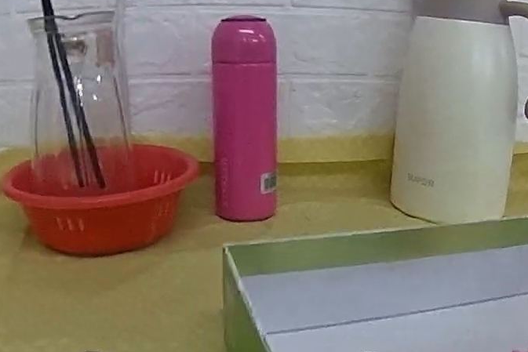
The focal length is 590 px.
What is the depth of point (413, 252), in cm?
38.6
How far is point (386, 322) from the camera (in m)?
0.396
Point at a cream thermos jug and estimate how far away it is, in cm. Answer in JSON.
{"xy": [460, 78], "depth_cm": 53.2}
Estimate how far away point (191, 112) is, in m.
0.634
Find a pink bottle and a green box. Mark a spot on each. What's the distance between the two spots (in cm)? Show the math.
Pink bottle: at (242, 46), depth ≈ 52.8 cm
Green box: at (442, 301), depth ≈ 40.7 cm
Gap across the image ≈ 26.5 cm
Depth gap = 52.8 − 40.7 = 12.1 cm
Total distance = √(gap across the image² + depth gap²) = √(26.5² + 12.1²) = 29.1 cm
